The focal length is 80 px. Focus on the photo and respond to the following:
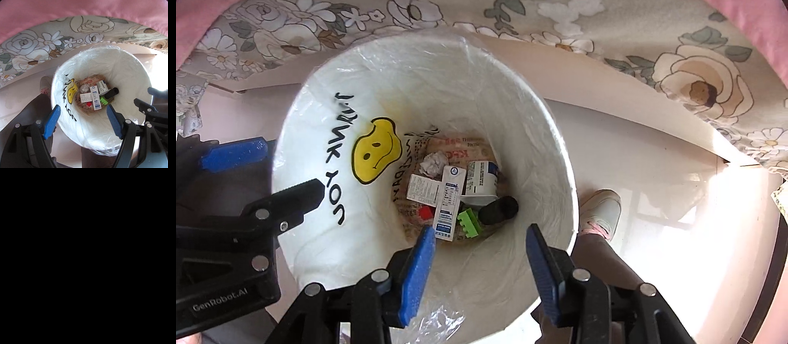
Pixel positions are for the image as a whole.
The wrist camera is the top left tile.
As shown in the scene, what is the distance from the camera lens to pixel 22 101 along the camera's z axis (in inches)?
15.78

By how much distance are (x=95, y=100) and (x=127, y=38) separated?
0.304 m

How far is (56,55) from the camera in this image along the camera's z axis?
167 millimetres

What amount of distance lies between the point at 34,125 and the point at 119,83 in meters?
0.325

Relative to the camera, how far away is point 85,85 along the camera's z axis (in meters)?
0.390

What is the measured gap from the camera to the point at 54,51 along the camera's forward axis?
0.150 metres

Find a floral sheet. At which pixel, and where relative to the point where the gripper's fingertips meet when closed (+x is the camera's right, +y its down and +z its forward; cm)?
[31, 49], offset (-9.2, -10.0, -2.2)

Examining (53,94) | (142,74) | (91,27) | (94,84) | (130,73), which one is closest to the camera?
(91,27)

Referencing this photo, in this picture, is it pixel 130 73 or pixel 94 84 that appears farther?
pixel 94 84

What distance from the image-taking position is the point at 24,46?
0.300ft

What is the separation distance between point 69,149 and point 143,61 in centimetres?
86.9

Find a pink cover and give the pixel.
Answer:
(83, 10)

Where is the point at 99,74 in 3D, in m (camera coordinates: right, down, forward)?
(0.072, -0.044, 0.356)

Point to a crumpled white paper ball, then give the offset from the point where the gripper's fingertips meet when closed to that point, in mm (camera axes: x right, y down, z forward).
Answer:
(84, 88), offset (2, -18, 257)

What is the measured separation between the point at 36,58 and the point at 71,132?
0.182 metres

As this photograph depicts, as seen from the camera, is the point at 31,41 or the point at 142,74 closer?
the point at 31,41

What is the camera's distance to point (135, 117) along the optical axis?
0.188 meters

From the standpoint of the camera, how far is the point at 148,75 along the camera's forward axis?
15.3 cm

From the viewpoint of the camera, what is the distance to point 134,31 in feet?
0.301

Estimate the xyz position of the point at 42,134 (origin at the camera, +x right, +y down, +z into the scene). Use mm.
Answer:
(-40, 48, 57)

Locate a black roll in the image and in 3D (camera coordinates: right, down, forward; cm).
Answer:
(111, 93), at (13.1, 4.2, 35.6)

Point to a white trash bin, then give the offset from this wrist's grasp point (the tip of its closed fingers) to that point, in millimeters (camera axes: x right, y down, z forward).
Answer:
(128, 72), offset (137, -75, 86)
